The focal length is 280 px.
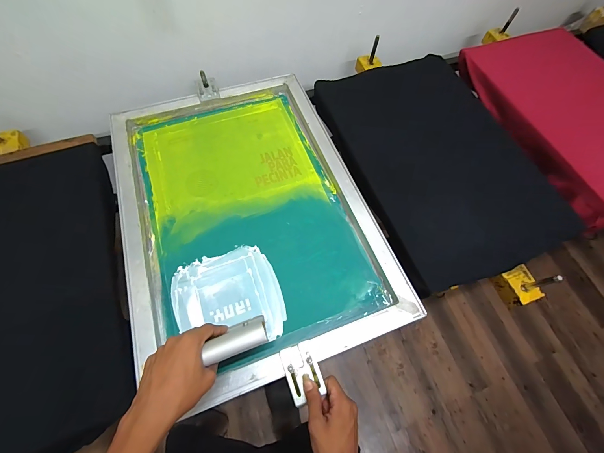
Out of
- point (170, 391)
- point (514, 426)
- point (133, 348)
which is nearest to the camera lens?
point (170, 391)

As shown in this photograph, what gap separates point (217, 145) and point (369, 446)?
128.4 cm

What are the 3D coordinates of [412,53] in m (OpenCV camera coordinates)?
(0.387, -0.605, 0.974)

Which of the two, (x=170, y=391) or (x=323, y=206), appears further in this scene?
(x=323, y=206)

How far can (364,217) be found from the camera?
55.4cm

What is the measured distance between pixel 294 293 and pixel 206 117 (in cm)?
49.9

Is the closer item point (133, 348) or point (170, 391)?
point (170, 391)

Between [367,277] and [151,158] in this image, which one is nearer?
[367,277]

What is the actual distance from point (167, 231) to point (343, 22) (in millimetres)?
791

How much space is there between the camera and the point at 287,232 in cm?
56.2

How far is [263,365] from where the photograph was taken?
1.427ft

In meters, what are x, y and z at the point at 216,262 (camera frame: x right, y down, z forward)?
(-0.164, 0.070, 0.531)

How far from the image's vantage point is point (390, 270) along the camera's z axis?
0.507 metres

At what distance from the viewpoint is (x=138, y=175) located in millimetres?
605

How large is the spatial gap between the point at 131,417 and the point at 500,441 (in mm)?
1513

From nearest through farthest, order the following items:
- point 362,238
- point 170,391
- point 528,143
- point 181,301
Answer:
point 170,391 → point 181,301 → point 362,238 → point 528,143

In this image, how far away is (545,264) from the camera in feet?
5.026

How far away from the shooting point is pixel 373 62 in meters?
0.838

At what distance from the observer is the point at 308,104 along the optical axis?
27.68 inches

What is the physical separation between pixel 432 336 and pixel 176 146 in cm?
132.7

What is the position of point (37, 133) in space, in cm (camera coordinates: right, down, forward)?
(-73.8, -25.8, 77.5)

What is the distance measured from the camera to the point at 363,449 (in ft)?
3.723

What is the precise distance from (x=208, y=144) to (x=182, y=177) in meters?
0.105
